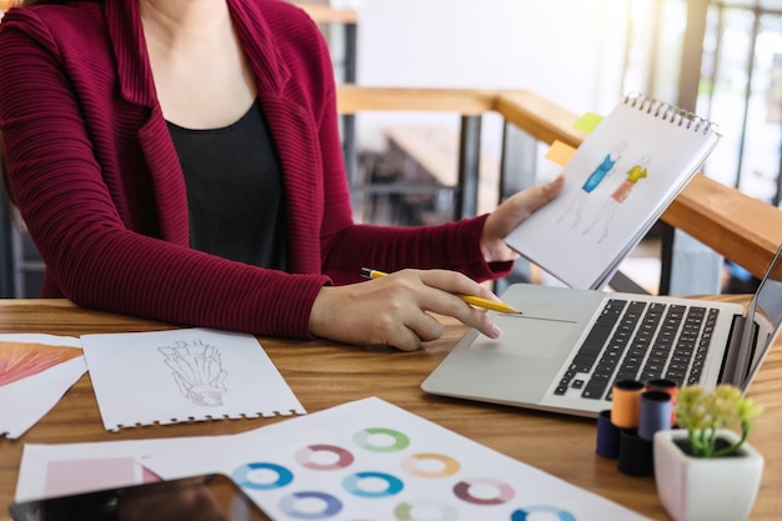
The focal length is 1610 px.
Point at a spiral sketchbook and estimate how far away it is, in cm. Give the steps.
Position in the image: (616, 190)
Opposite edges: (544, 267), (686, 113)
Apparent size = sqrt((686 - 544)^2 + (267 - 113)^2) = 209 px
True size: about 21.9 cm
Distance = focal length * true size / apparent size = 1610 * 21.9 / 209 = 168.7 cm
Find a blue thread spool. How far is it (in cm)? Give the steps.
Position in the image: (653, 414)
Opposite edges: (647, 440), (660, 391)
Apparent size = sqrt((660 - 647)^2 + (440 - 391)^2) = 51 px
True size: about 3.8 cm
Distance = focal length * true size / apparent size = 1610 * 3.8 / 51 = 120.0 cm
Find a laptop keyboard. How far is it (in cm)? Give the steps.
Position in the image: (641, 346)
Opposite edges: (556, 387), (716, 321)
Apparent size = sqrt((716 - 556)^2 + (387 - 321)^2) = 173 px
True size: about 15.5 cm
Distance = focal length * true size / apparent size = 1610 * 15.5 / 173 = 144.2 cm
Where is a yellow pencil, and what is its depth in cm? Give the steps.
Position in the image: (464, 297)
Opposite edges: (361, 270), (521, 312)
Apparent size = sqrt((521 - 361)^2 + (312 - 270)^2) = 165 px
True size: about 15.0 cm
Distance = focal length * true size / apparent size = 1610 * 15.0 / 165 = 146.4 cm
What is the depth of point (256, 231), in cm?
192.7
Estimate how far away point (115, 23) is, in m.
1.777
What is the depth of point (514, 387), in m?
1.367
